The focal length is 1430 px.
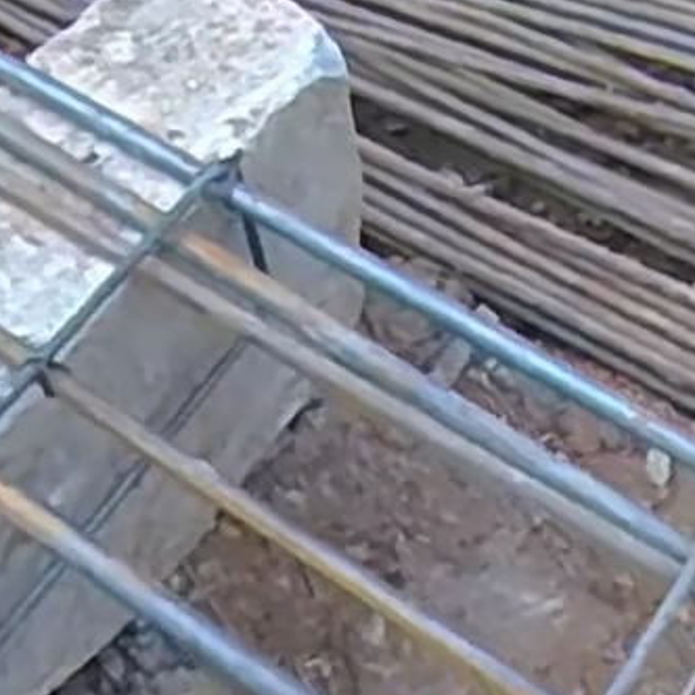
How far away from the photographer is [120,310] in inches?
19.50

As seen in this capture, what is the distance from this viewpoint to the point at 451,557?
2.204ft

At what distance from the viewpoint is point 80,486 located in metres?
0.524

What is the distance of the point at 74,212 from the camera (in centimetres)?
50.1

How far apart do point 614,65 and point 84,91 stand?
1.043 ft

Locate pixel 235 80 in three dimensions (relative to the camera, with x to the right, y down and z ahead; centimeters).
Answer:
(-4.2, -10.0, 53.6)

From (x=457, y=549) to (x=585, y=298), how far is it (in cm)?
13.3

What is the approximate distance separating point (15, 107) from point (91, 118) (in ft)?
0.097

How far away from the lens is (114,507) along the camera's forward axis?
54.7cm

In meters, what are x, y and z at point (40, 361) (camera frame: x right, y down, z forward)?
(-0.093, 0.003, 0.453)

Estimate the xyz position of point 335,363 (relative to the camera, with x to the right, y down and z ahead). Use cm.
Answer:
(-0.3, 0.5, 46.2)

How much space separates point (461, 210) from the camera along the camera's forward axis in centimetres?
72.2

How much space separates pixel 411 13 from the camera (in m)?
0.764

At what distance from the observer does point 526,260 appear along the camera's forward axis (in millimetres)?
705

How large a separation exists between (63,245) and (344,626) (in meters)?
0.231

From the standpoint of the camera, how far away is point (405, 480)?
0.694 metres

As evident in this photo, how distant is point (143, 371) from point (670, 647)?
280 millimetres

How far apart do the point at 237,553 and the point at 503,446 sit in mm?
247
